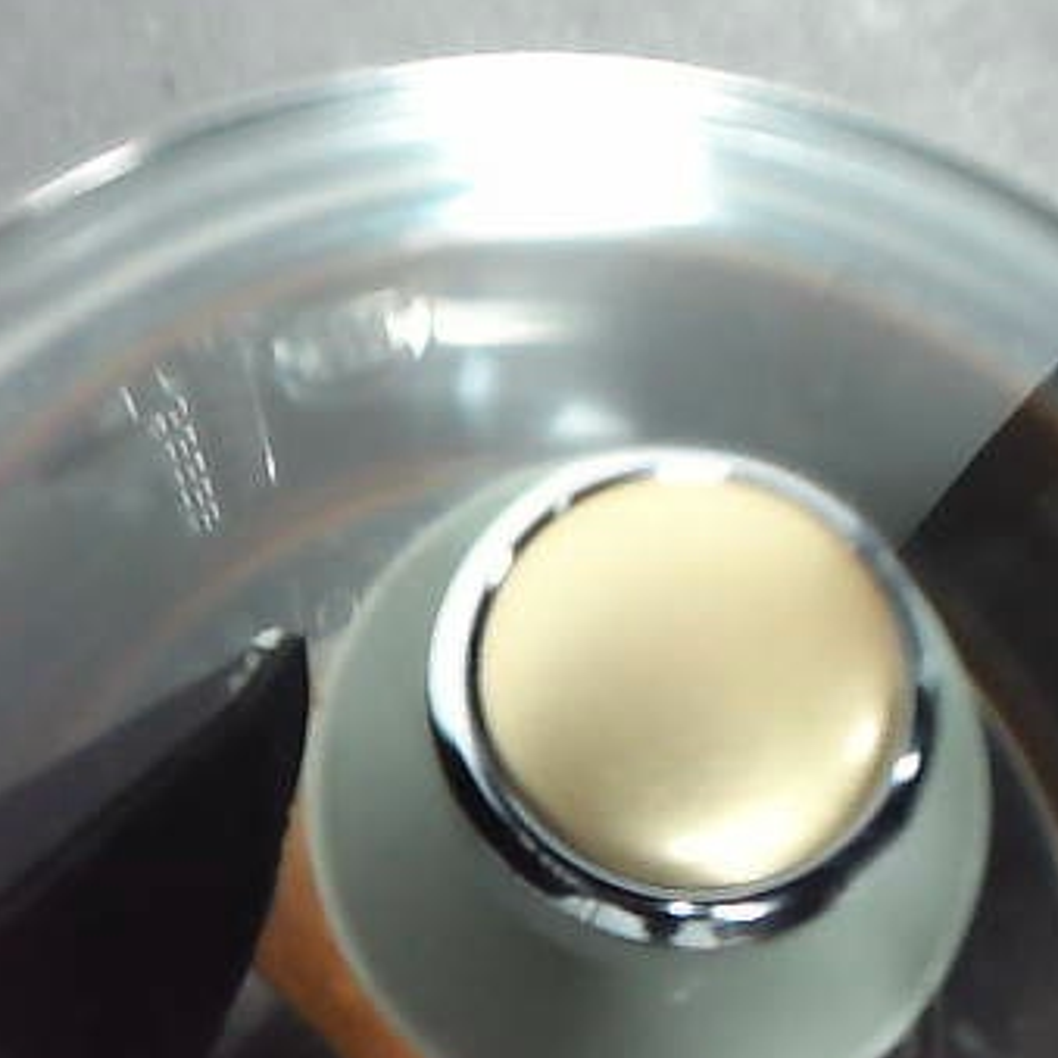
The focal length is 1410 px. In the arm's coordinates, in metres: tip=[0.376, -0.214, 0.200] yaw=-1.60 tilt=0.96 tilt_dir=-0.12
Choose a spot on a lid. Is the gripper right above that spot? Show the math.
Lid: pixel (151, 419)
Where the gripper would land: (696, 675)
Gap right in the picture ≈ -0.074 m
Gap up in the picture ≈ 0.063 m
Picture right, in the arm's axes = (cos(yaw), sin(yaw)) = (cos(-1.60), sin(-1.60)) = (-0.029, -1.000)
Picture up, in the arm's axes = (-sin(yaw), cos(yaw)) = (1.000, -0.029)
Move = gap right × picture right + gap up × picture up = -0.074 × (-0.029, -1.000) + 0.063 × (1.000, -0.029) = (0.065, 0.072) m
Target = tip + move = (0.376, -0.214) + (0.065, 0.072) = (0.441, -0.142) m
Distance to move = √(0.065² + 0.072²) = 0.097 m
Lined up (within 0.02 m)? 0.097 ≥ 0.02, so no
